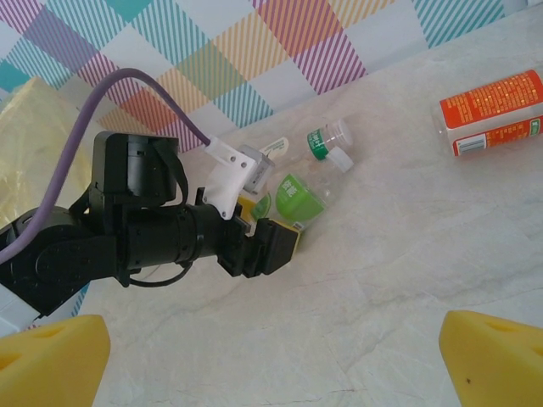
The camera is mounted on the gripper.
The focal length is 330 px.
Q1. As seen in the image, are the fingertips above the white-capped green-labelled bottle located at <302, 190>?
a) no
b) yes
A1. a)

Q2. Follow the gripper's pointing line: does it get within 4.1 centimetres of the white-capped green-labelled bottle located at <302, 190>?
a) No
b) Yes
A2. a)

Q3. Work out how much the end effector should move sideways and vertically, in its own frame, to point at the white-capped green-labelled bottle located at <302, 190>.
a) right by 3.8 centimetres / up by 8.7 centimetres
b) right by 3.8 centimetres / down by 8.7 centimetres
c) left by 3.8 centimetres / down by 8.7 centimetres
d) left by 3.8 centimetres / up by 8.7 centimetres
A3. b)

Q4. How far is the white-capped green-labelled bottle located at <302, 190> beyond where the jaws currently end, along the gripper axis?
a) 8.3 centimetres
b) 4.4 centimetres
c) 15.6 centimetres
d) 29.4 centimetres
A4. d)

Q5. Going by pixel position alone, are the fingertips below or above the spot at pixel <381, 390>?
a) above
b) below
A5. a)

